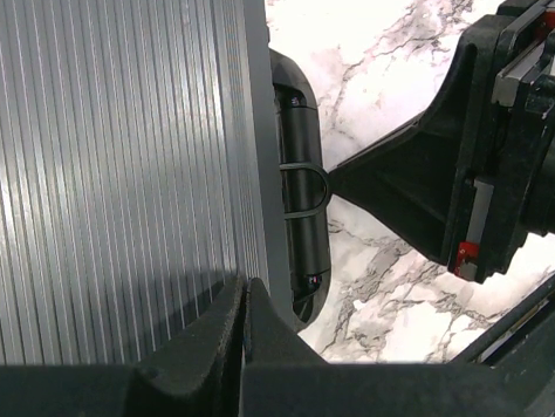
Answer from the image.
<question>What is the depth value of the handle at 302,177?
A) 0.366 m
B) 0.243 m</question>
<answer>B)</answer>
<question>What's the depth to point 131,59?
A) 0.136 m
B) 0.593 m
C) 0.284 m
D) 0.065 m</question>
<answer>A)</answer>
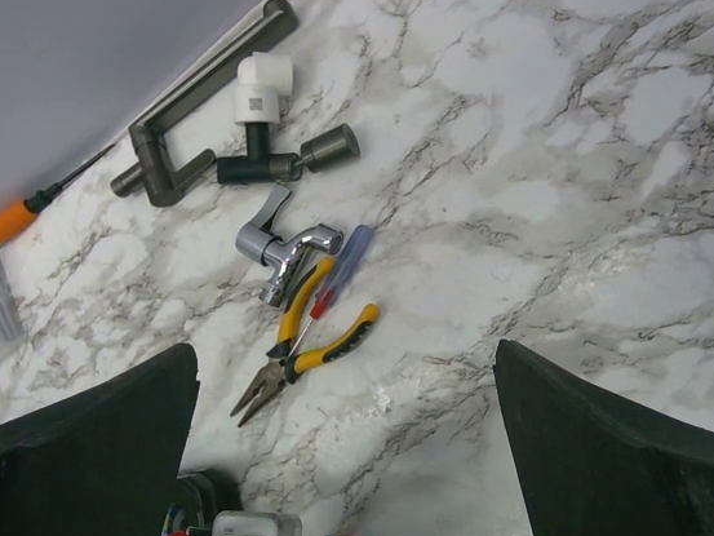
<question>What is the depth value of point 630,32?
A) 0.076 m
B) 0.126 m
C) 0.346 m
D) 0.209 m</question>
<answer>C)</answer>
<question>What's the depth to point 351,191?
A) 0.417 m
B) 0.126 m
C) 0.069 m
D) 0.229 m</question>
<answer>A)</answer>
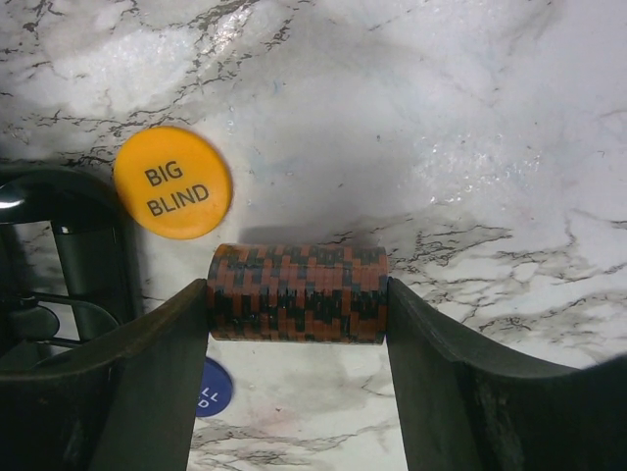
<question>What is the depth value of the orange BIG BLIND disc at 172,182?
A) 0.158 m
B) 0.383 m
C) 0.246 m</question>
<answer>A)</answer>
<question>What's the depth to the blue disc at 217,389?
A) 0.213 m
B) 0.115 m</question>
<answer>A)</answer>
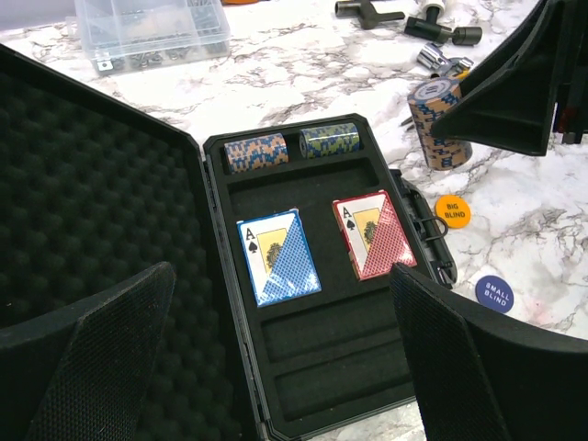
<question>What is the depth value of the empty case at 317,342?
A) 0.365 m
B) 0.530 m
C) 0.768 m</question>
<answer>A)</answer>
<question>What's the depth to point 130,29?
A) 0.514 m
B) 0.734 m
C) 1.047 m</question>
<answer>A)</answer>
